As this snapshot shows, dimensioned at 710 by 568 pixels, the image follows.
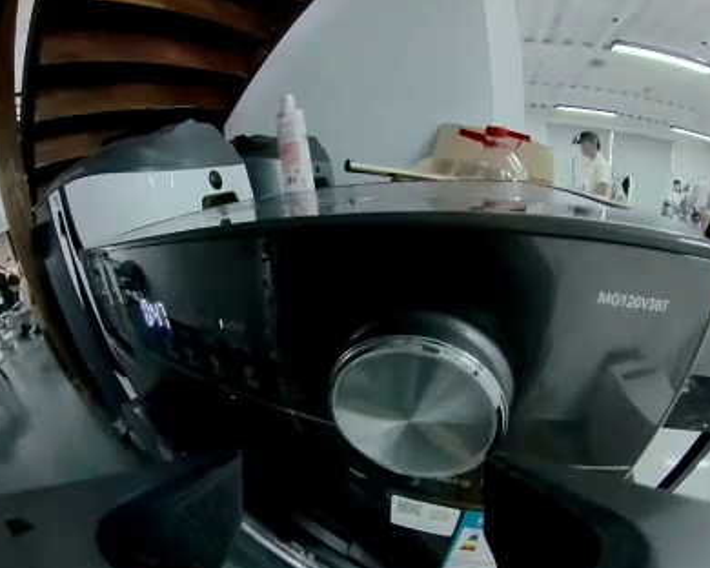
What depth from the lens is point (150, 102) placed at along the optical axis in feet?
3.971

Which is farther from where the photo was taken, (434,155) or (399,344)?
(434,155)

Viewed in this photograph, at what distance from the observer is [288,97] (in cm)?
55.9

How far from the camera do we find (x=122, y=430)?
0.886 meters

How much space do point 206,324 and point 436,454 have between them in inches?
5.27

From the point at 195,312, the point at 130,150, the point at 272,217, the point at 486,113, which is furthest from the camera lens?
the point at 486,113

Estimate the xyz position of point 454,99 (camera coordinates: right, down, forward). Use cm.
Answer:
(49.7, -95.4, 126.2)

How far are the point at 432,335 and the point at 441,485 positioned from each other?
0.091 m

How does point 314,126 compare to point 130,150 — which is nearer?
point 130,150

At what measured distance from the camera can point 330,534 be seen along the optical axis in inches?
5.66

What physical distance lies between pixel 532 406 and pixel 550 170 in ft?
4.572

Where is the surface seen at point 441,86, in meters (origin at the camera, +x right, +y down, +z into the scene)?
(0.434, -1.022, 1.258)

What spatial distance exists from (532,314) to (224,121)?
222.9 cm

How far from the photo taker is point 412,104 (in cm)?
133.8

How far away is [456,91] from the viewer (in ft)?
4.082

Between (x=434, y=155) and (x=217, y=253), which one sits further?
(x=434, y=155)

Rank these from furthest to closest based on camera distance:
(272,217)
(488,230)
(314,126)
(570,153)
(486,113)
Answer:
(570,153)
(314,126)
(486,113)
(272,217)
(488,230)

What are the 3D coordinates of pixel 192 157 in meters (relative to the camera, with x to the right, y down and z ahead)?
(-0.413, -0.335, 0.633)

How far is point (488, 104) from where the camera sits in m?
1.216

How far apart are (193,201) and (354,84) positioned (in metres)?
1.227

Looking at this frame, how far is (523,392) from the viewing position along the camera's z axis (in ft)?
0.277

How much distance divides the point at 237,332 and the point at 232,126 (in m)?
2.078

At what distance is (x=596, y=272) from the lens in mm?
67
